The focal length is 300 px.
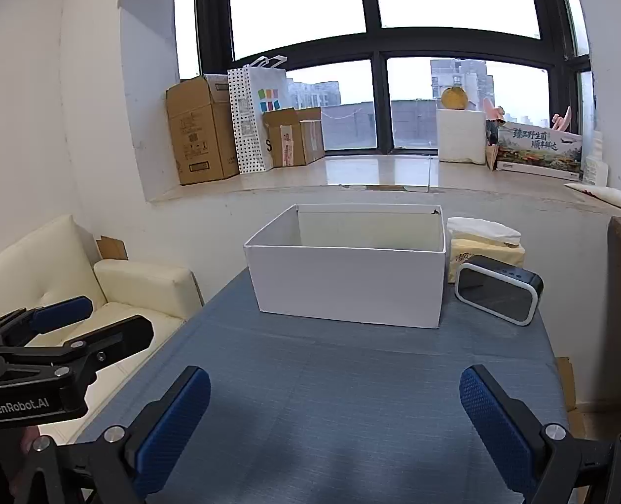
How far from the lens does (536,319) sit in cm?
36.3

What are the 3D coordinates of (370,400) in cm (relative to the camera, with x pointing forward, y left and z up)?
(30.2, -6.5, -16.4)

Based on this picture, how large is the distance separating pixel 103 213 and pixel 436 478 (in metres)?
1.41

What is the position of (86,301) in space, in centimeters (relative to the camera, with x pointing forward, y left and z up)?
(19.6, 18.5, -3.5)

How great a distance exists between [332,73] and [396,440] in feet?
4.12

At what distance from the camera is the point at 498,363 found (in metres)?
0.31

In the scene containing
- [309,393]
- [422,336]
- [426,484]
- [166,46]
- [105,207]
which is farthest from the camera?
[105,207]

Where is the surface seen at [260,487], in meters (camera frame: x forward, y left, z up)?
(0.219, 0.052, -0.218)

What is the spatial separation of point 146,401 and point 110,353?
28.4 centimetres

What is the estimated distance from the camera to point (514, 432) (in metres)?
0.06

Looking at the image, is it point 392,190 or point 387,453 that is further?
point 392,190

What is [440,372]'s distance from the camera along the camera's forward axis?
0.32 metres

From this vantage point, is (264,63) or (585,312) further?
(264,63)

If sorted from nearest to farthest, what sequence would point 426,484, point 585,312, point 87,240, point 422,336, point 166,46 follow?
point 426,484
point 422,336
point 585,312
point 166,46
point 87,240

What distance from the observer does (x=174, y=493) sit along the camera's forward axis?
0.21m

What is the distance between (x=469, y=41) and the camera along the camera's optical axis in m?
0.80

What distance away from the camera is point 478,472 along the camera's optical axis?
19.2 centimetres

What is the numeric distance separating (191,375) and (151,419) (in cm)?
2.7

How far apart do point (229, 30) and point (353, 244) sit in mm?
1277

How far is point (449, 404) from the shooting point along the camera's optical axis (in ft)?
0.90

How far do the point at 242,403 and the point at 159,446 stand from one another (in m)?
0.28

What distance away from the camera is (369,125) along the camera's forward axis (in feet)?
3.74

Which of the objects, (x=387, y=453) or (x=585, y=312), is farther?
(x=585, y=312)
